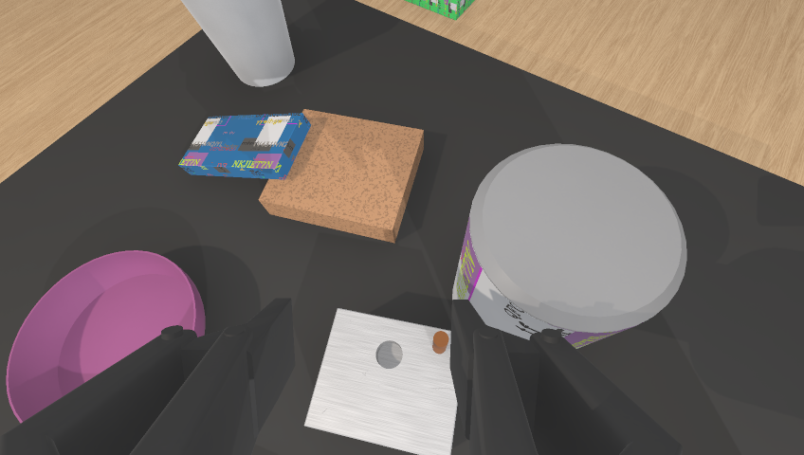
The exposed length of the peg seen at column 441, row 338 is 0.024 metres.
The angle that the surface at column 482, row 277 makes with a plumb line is 1 deg.
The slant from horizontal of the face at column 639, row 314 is 44 deg.
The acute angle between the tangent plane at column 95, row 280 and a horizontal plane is 70 deg.
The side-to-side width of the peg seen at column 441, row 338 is 0.007 metres.
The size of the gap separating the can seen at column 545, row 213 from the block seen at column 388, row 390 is 0.005 metres.
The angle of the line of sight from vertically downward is 26 deg.
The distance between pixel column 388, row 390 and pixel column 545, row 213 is 0.108 metres.
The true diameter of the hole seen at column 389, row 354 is 0.013 metres.
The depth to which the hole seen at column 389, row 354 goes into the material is 0.008 metres.
